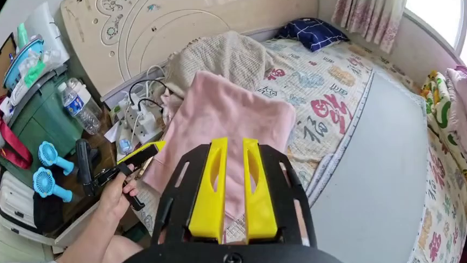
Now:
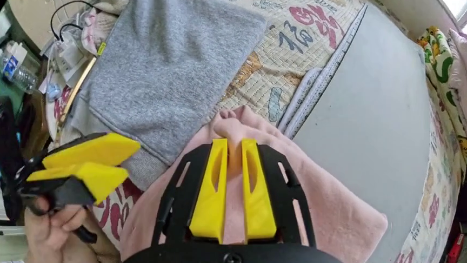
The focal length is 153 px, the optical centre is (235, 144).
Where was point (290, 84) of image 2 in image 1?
[311, 168]
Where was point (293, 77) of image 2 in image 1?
[313, 163]
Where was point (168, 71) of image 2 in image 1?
[242, 166]
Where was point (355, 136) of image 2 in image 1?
[353, 201]
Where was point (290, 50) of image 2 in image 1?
[311, 141]
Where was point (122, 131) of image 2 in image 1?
hidden
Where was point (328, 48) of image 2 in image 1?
[338, 135]
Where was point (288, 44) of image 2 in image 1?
[310, 136]
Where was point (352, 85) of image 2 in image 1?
[353, 165]
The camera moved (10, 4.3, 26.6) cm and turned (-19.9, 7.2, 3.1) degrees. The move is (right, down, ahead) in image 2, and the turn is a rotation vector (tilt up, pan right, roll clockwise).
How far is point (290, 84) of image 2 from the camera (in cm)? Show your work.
Match in image 1: (311, 168)
Lens distortion: too large to triangulate
Depth ~ 44.5 cm
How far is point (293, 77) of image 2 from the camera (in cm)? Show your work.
Match in image 1: (313, 163)
Lens distortion: too large to triangulate
Depth ~ 45.3 cm
